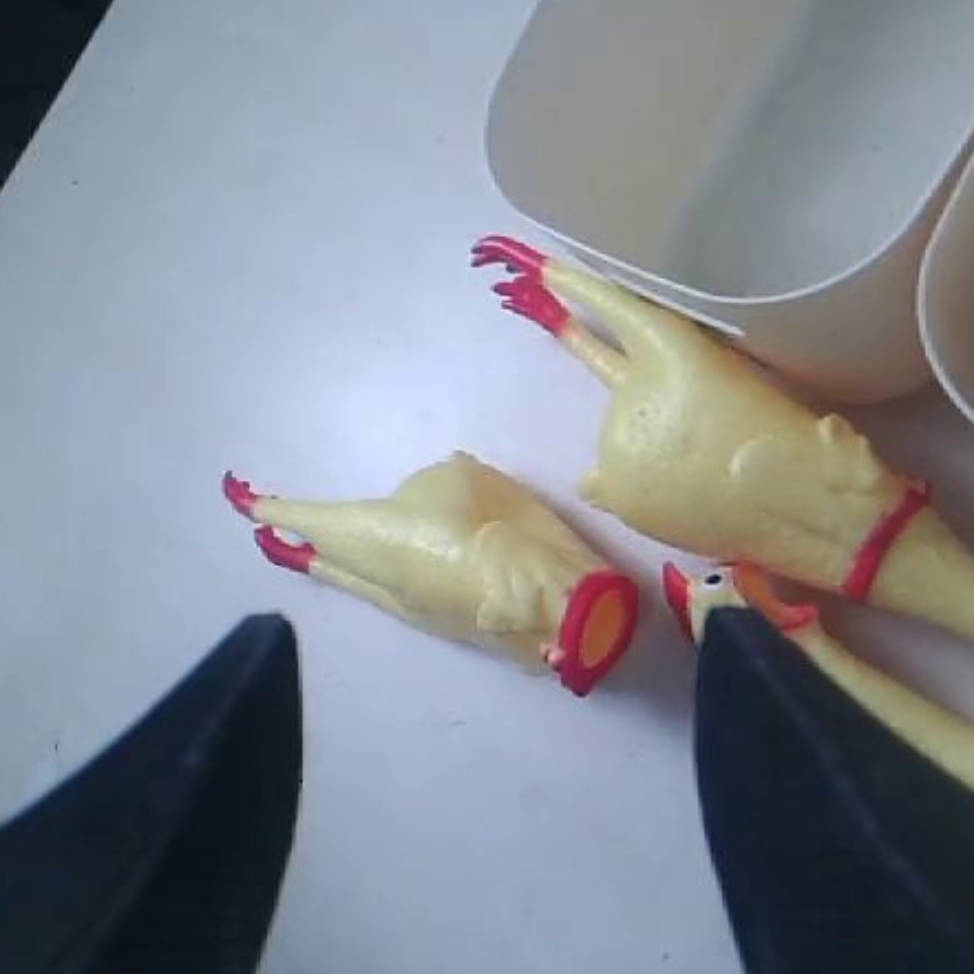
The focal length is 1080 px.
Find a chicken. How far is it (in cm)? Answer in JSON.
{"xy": [464, 555], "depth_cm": 45.0}
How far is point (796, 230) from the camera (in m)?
0.508
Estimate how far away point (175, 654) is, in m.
0.620
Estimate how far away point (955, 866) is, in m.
0.070
